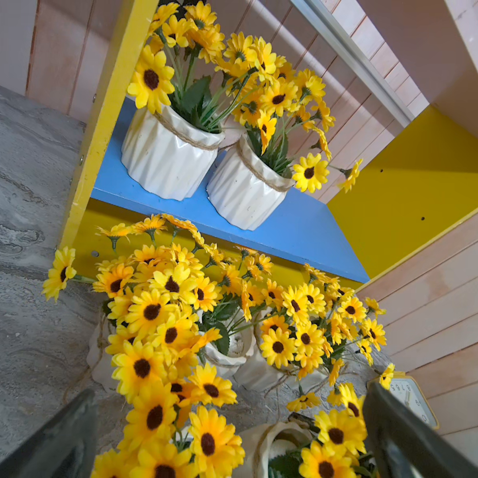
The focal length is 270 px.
Query: Gripper pointing at the white ribbed sunflower pot @ <167, 150> with under 50 millimetres of offset from its axis?
(A) Yes
(B) No
Result: (B) No
Query: Left/right offset of the blue board @ <300, 234> with respect to the end effector?
(A) right by 112 millimetres
(B) left by 112 millimetres
Result: (A) right by 112 millimetres
Query: fingertips to the white ribbed sunflower pot @ <167, 150>, forward component along the gripper's pointing direction only?
(A) 380 millimetres
(B) 106 millimetres
(C) 719 millimetres
(D) 201 millimetres
Result: (D) 201 millimetres
Query: What is the projected distance from the fingertips to the blue board @ <300, 234> along the approach direction?
(A) 332 millimetres
(B) 890 millimetres
(C) 543 millimetres
Result: (A) 332 millimetres
